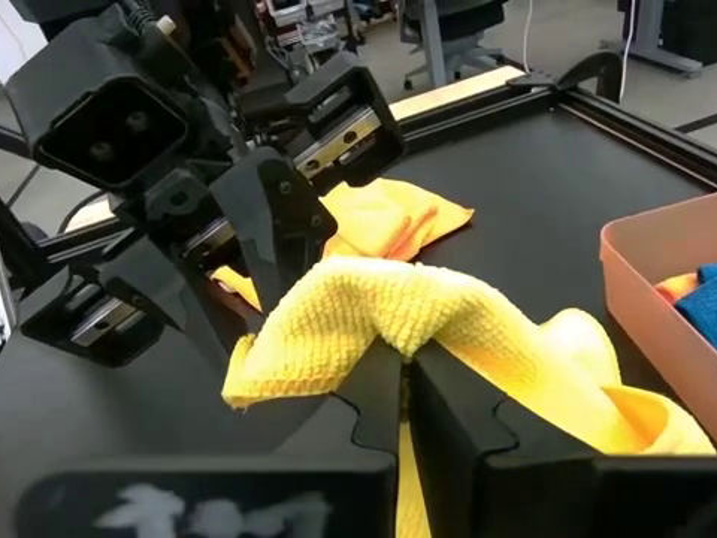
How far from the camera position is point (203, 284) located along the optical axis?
8.07 inches

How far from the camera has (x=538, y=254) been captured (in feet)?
1.40

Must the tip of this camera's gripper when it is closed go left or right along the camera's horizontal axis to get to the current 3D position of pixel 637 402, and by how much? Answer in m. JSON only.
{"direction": "right", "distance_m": 0.060}

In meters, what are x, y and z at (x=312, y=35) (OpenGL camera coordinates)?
(-0.185, 0.944, -1.952)

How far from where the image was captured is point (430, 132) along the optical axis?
0.63 metres

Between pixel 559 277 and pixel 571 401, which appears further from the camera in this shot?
pixel 559 277

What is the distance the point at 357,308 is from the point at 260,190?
0.330 feet

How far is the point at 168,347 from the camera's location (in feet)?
1.46

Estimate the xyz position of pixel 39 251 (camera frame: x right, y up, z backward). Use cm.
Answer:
(-39.8, 2.1, -59.7)

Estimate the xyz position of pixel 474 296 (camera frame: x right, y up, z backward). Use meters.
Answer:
(0.023, -0.006, -0.097)

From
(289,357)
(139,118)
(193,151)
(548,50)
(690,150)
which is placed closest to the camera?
(289,357)

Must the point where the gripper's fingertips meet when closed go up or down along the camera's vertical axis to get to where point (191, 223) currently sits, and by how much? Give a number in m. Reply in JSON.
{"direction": "up", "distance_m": 0.039}

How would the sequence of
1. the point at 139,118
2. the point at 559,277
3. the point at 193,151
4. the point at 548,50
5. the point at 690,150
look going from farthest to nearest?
1. the point at 548,50
2. the point at 690,150
3. the point at 559,277
4. the point at 193,151
5. the point at 139,118

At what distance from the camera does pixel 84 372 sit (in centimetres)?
44.3

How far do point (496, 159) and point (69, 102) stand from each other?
0.49m

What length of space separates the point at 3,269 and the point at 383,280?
24.13 inches

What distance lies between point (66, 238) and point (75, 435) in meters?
0.34

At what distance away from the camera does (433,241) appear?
47.7 cm

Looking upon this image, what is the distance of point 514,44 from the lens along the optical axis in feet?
9.99

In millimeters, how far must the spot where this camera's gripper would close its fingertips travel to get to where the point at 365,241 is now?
321

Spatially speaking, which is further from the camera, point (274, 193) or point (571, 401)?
point (274, 193)

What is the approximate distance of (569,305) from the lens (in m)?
0.38

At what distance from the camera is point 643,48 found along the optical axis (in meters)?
2.49

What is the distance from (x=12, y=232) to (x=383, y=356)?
63.4 centimetres

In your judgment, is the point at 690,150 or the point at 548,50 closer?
the point at 690,150

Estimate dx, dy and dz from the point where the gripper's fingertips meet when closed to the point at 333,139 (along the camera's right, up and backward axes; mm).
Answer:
(-20, 75, -99)

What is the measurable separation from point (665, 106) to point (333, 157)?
98.45 inches
